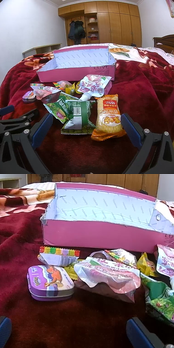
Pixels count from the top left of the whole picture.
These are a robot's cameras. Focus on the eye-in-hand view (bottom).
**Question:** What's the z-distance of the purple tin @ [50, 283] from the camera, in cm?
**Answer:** Maybe 14.2 cm.

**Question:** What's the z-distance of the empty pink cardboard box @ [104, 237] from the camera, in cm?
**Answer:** Maybe 20.8 cm.

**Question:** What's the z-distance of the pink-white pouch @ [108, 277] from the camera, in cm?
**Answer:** Maybe 13.2 cm.

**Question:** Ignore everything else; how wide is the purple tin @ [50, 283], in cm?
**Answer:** roughly 4.8 cm

